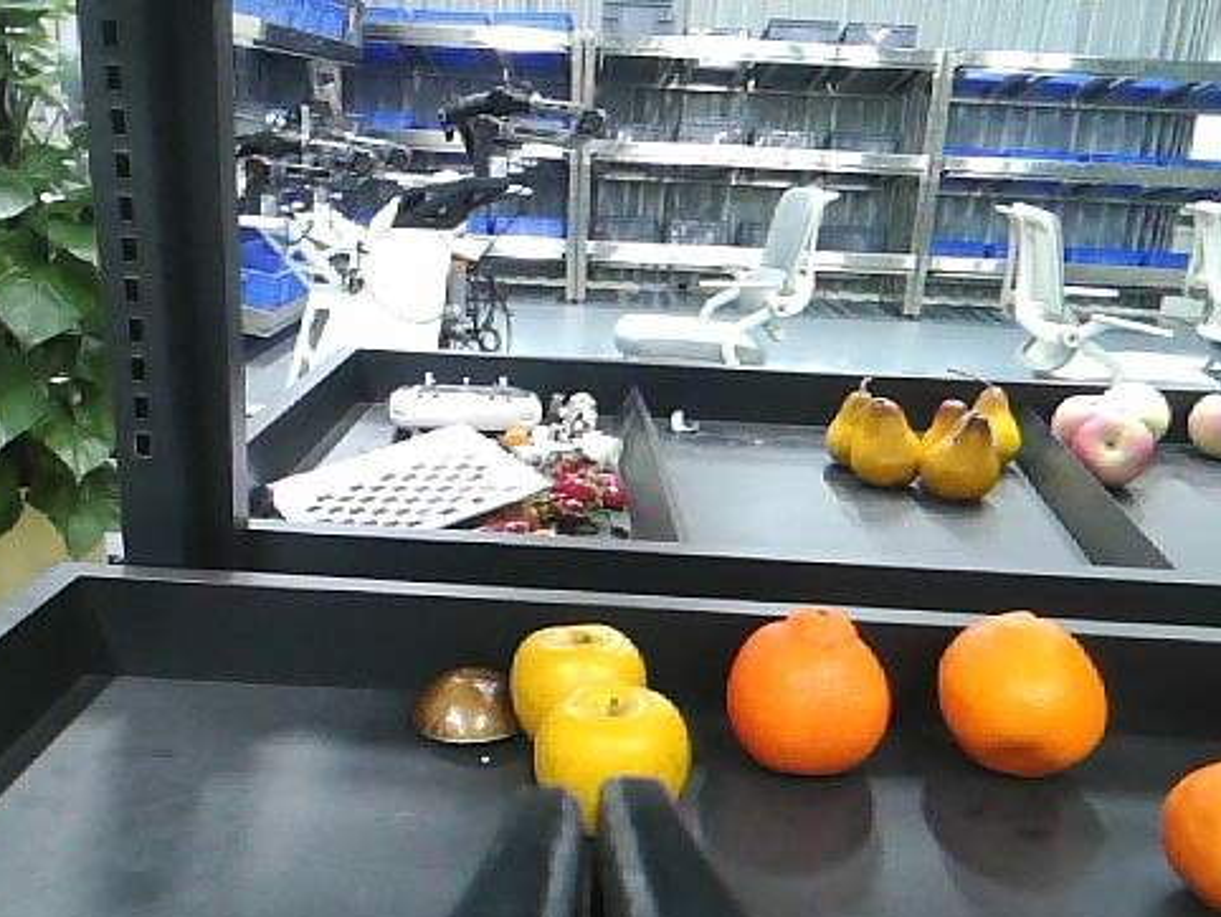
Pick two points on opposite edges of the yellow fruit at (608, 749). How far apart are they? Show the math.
Real size ≈ 8.5 cm
Edges: (537, 781), (683, 716)
Apparent size = √((683 - 537)² + (781 - 716)²) = 160 px
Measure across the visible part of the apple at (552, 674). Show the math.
Real size ≈ 7.9 cm
Edges: (509, 694), (629, 640)
Apparent size = √((629 - 509)² + (694 - 640)²) = 132 px
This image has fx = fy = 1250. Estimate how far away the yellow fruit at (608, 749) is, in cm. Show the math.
Distance from the camera = focal length · real size / apparent size = 1250 · 8.5 / 160 = 66.4 cm
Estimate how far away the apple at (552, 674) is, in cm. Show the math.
Distance from the camera = focal length · real size / apparent size = 1250 · 7.9 / 132 = 74.8 cm
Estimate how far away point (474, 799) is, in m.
0.699
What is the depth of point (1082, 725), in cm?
72.6
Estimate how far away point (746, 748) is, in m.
0.751
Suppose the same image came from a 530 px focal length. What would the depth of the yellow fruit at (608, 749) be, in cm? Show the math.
Distance from the camera = focal length · real size / apparent size = 530 · 8.5 / 160 = 28.2 cm
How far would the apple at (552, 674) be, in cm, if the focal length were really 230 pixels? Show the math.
Distance from the camera = focal length · real size / apparent size = 230 · 7.9 / 132 = 13.8 cm
